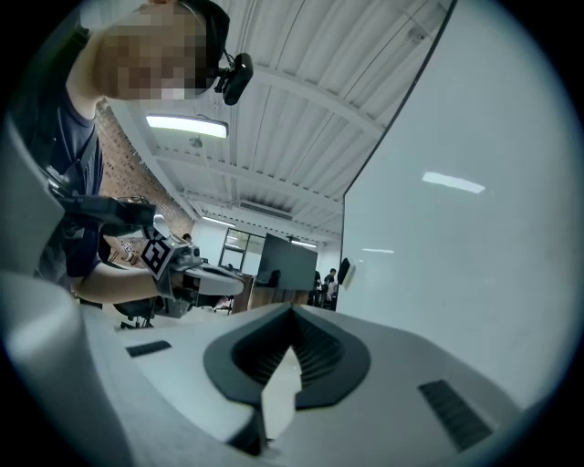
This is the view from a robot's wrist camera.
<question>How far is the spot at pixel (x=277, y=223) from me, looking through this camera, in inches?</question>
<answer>Its depth is about 174.1 in.</answer>
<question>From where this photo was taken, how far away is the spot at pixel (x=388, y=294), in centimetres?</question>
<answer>The spot at pixel (x=388, y=294) sits about 28.9 cm away.</answer>
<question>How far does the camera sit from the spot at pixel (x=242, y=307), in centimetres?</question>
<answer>That's 218.5 cm.</answer>
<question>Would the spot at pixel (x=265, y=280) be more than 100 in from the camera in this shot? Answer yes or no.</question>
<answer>no</answer>
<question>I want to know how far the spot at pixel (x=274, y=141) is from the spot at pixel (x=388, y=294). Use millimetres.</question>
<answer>I get 2192 mm.</answer>
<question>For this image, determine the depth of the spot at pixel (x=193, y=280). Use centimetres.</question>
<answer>Close to 19.9 cm.</answer>
